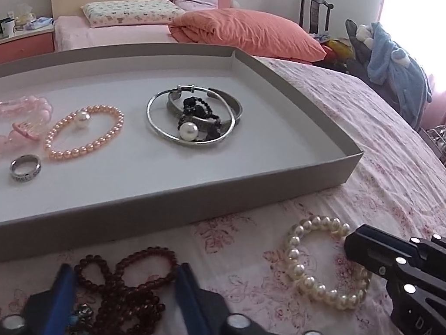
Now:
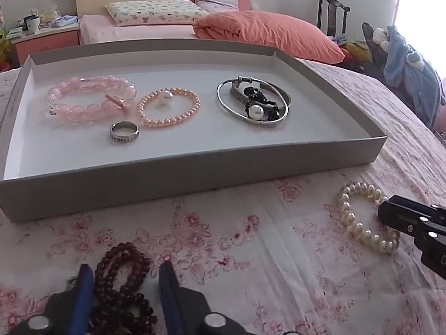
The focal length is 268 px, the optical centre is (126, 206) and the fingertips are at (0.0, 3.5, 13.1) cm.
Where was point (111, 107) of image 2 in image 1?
[18, 137]
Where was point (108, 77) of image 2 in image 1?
[28, 98]
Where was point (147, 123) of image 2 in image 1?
[52, 155]
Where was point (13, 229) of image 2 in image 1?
out of view
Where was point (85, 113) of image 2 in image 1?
out of view
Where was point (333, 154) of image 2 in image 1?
[285, 183]
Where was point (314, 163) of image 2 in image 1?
[258, 196]
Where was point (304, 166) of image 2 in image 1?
[243, 200]
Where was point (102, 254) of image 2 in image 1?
out of view
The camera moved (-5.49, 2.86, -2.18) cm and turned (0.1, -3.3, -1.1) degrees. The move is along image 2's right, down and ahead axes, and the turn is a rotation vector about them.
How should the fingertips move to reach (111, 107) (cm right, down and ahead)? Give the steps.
Match in image 1: (18, 137)
Lens distortion: too large to triangulate
Depth ≈ 20.5 cm
Right of the camera ≈ -1.2 cm
Down from the camera ≈ -8.0 cm
Offset = (right, down, depth) − fingertips = (-1.2, -8.0, 20.5) − (0.0, 3.5, 13.1) = (-1.2, -11.5, 7.4) cm
Is that point where the fingertips would close? no
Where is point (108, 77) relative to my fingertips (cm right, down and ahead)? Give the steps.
Match in image 1: (28, 98)
Lens distortion: too large to triangulate
Depth ≈ 23.9 cm
Right of the camera ≈ -1.7 cm
Down from the camera ≈ -12.5 cm
Offset = (right, down, depth) − fingertips = (-1.7, -12.5, 23.9) − (0.0, 3.5, 13.1) = (-1.7, -16.0, 10.8) cm
Is that point where the fingertips would close? no
